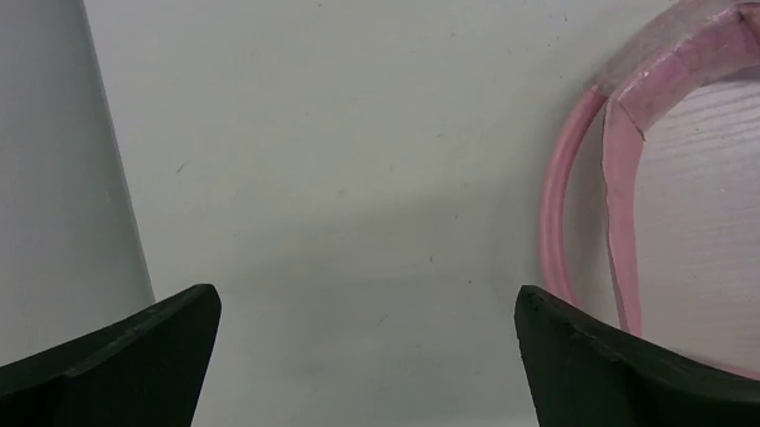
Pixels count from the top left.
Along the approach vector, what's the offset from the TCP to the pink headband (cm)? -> 9.8 cm
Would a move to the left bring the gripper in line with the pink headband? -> No
